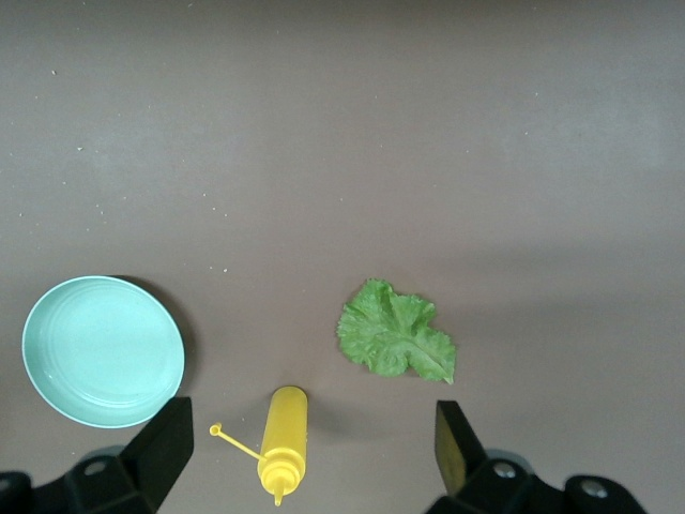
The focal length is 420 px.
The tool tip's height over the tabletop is 36 centimeters.
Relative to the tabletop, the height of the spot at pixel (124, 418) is 2 centimeters.
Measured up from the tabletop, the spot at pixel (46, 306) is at 2 centimeters.
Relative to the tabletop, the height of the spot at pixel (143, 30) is 0 centimeters.
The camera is 51 centimeters above the tabletop.
